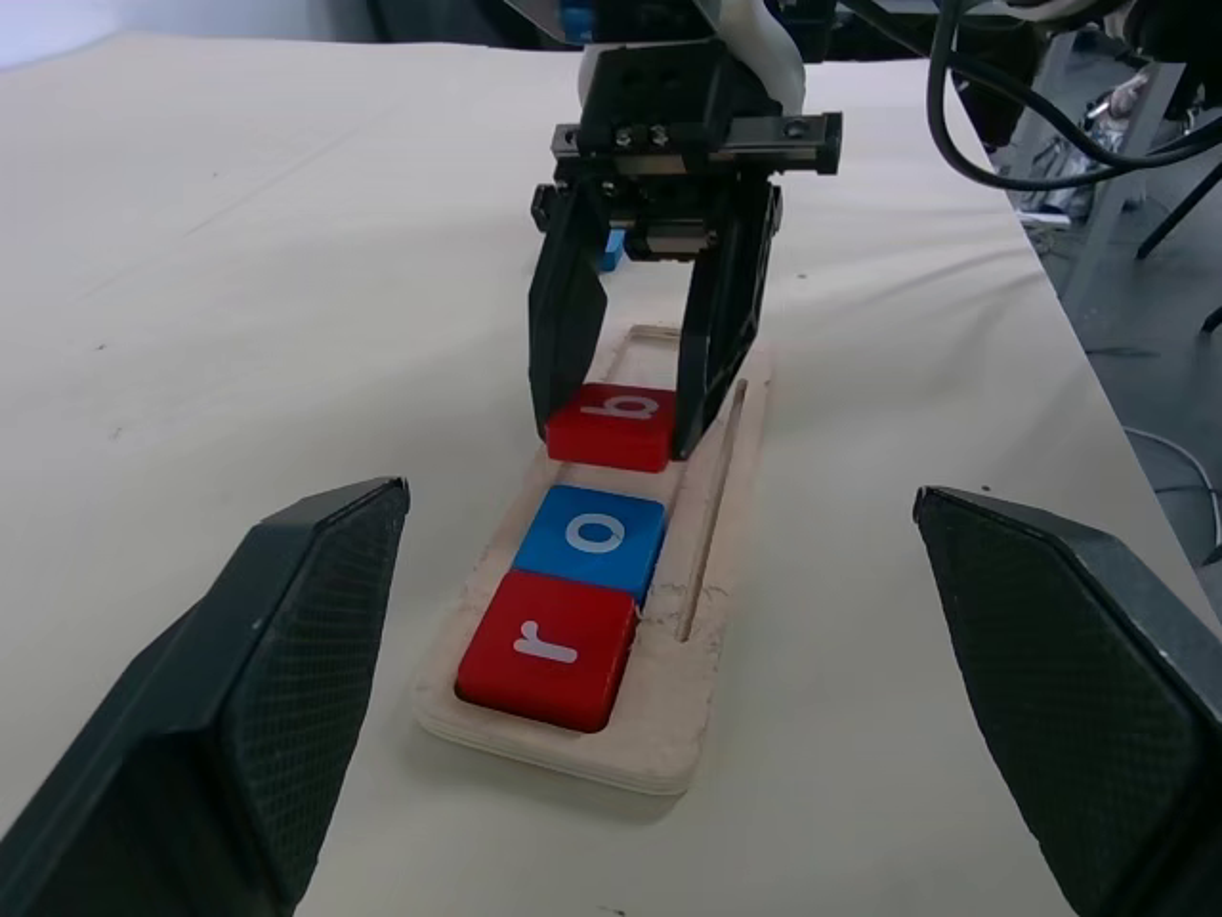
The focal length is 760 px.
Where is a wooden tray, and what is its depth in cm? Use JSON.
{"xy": [646, 753], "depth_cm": 15.5}
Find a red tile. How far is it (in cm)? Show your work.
Pixel: (545, 658)
Opposite edges: (478, 630), (622, 667)
Span in the image = √((622 - 478)² + (667 - 630)²) = 149 px
Physical span ≈ 3.3 cm
Depth = focal length × physical span / span in the image = 760 × 3.3 / 149 = 16.8 cm
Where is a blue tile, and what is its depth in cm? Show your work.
Pixel: (592, 535)
Opposite edges: (533, 520), (656, 553)
Span in the image = √((656 - 533)² + (553 - 520)²) = 127 px
Physical span ≈ 3.2 cm
Depth = focal length × physical span / span in the image = 760 × 3.2 / 127 = 19.1 cm
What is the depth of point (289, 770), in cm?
6.5
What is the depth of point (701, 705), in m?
0.165
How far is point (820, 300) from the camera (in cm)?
32.5
